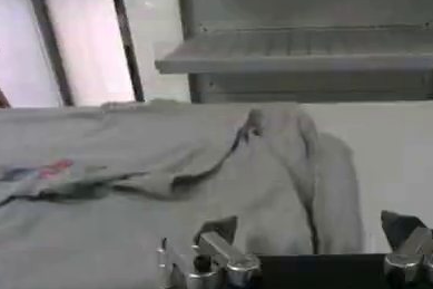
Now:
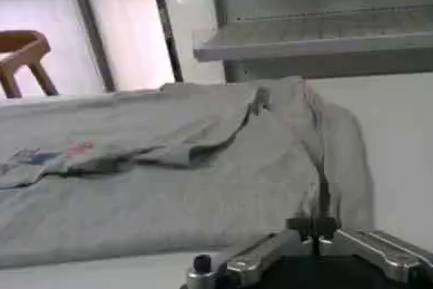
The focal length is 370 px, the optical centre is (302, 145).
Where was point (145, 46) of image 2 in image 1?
[105, 52]
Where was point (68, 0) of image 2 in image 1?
[21, 0]
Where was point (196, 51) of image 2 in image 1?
[158, 62]
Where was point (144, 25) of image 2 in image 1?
[105, 30]
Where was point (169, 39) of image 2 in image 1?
[128, 46]
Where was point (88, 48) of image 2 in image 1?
[42, 52]
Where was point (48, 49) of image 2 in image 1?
out of view
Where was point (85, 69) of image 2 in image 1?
[38, 74]
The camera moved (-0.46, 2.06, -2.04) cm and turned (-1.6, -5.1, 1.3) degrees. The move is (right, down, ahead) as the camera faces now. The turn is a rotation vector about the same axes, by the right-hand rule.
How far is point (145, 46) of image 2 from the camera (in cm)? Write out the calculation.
In image 1: (105, 52)
Lens distortion: small
Corrected for the turn = (105, 52) rotated by (1.6, 5.1, -1.3) degrees = (142, 49)
Parallax in x = 142 - 145 = -3 px, too small to triangulate
Depth ≈ 167.2 cm
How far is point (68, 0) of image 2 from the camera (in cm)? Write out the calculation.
In image 1: (21, 0)
Lens distortion: too large to triangulate
Depth ≈ 162.3 cm
